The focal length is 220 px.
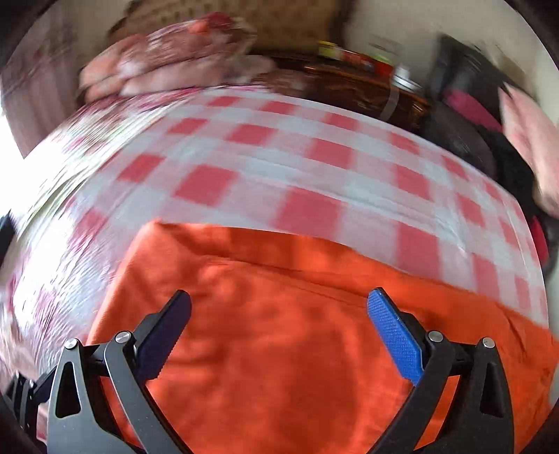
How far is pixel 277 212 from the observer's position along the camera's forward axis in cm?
17.4

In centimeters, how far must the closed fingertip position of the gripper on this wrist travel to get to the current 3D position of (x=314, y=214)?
7.3

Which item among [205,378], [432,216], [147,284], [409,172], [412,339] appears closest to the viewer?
[412,339]

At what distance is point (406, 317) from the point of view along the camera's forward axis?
75mm

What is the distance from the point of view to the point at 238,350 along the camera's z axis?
10.3 centimetres

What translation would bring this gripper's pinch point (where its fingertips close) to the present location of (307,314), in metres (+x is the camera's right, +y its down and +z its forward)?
(0.013, 0.010, -0.016)

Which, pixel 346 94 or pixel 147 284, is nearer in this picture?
pixel 147 284

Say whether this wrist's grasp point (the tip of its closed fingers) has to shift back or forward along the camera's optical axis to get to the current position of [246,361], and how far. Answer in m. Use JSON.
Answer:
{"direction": "back", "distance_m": 0.029}

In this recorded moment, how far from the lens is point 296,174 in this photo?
0.203 m

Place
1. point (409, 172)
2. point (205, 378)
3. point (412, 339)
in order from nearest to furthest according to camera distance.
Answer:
point (412, 339) → point (205, 378) → point (409, 172)

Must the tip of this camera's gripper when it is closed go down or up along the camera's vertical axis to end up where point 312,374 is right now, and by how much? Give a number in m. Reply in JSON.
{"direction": "down", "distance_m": 0.040}

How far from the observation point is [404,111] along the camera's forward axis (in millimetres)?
659

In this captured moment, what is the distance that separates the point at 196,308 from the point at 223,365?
0.037 meters

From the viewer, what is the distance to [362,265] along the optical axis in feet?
0.407

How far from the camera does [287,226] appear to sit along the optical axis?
16.6 cm

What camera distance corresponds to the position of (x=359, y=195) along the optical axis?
19.2 centimetres

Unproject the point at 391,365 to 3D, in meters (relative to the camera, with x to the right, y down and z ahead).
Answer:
(0.062, 0.076, 0.093)

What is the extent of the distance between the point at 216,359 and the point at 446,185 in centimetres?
31.1

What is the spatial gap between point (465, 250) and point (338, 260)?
0.160 m

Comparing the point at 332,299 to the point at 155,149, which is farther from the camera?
the point at 155,149

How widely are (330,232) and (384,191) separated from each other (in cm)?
8.5

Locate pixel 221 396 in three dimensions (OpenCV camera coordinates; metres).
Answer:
(-0.033, 0.089, 0.088)

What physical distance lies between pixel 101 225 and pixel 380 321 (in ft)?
0.794

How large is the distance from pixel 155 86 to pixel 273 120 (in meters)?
0.827

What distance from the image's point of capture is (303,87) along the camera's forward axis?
76.3 centimetres

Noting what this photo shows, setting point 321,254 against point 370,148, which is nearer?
point 321,254

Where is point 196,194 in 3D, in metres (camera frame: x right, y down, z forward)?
(-0.077, -0.034, 0.181)
